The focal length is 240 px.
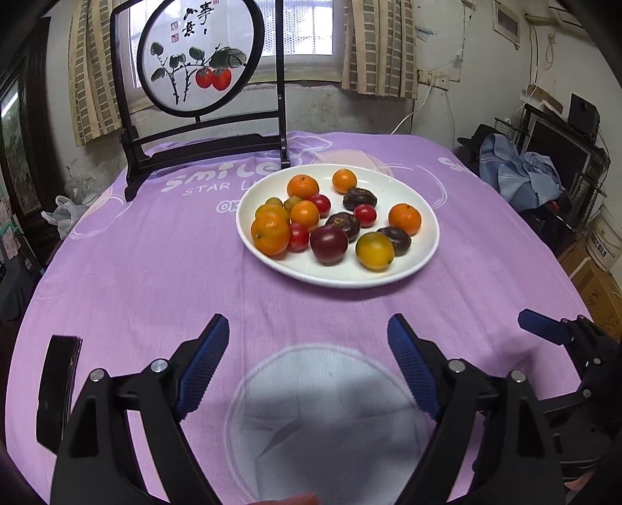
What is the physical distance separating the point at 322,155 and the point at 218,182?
0.22 metres

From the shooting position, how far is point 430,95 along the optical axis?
895mm

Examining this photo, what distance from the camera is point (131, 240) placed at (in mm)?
294

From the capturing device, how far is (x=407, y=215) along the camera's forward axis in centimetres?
27.6

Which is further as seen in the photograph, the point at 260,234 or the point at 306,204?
the point at 306,204

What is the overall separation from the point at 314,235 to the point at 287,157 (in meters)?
0.26

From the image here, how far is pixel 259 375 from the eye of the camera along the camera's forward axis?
0.583ft

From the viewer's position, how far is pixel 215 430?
0.459 feet

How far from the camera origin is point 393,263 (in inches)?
10.08

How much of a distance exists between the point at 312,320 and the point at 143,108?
1.23 m

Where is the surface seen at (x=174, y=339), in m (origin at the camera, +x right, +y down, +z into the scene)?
(-0.128, 0.081, 0.195)

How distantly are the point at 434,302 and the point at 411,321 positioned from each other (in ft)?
0.13

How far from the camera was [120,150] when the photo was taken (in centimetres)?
86.4

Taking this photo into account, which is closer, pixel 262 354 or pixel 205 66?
pixel 262 354

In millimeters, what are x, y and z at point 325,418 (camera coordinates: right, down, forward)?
(14, 125, 152)

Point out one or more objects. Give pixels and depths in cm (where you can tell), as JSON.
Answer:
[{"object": "white oval plate", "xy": [416, 267], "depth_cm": 21.6}, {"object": "round painted screen", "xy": [194, 58]}, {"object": "dark purple tomato", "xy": [329, 244], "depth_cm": 23.9}]

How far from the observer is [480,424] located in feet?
0.42

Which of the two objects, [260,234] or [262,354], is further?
[260,234]
